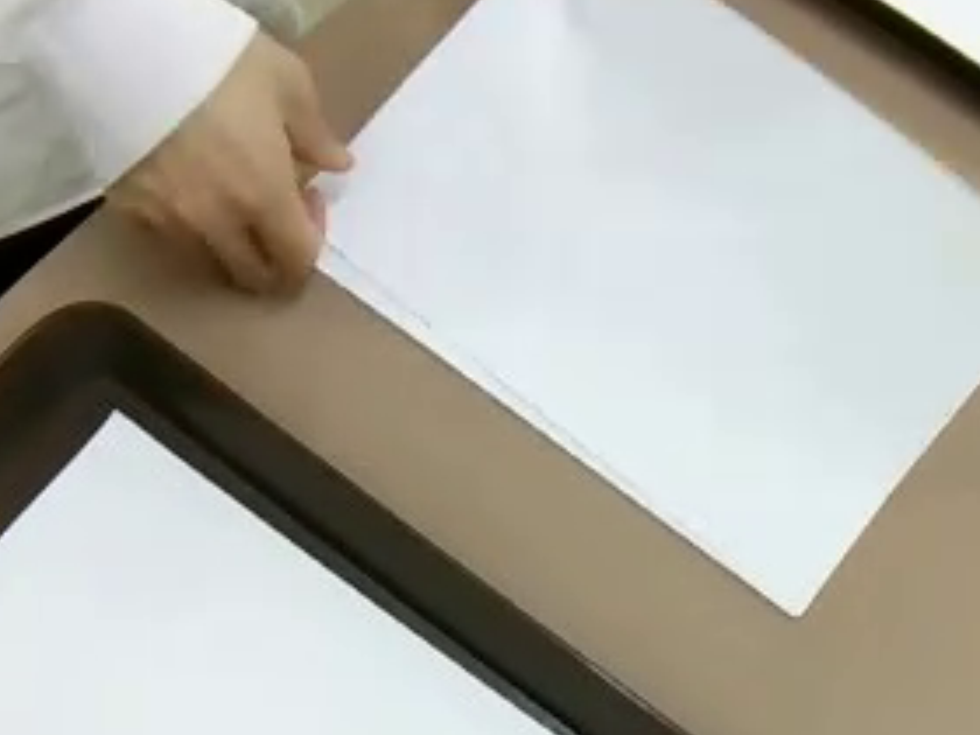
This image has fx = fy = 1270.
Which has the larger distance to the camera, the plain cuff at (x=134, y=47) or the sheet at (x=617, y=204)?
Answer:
sheet
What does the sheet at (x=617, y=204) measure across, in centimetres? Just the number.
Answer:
31
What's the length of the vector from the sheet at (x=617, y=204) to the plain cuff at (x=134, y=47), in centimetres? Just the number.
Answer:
25
